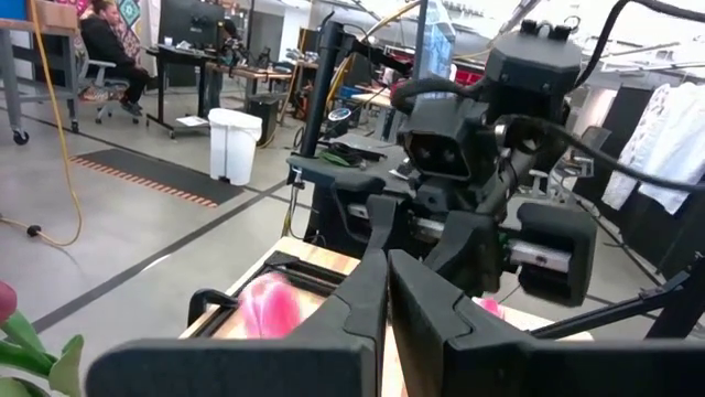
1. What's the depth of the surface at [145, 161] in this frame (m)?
3.287 m
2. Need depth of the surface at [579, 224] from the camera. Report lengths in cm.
18.9 cm
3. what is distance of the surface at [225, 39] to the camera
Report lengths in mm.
4249 mm
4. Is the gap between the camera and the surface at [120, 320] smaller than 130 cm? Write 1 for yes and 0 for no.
0
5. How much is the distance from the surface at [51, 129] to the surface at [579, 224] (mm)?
4620 mm
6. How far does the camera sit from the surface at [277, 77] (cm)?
489.3 cm
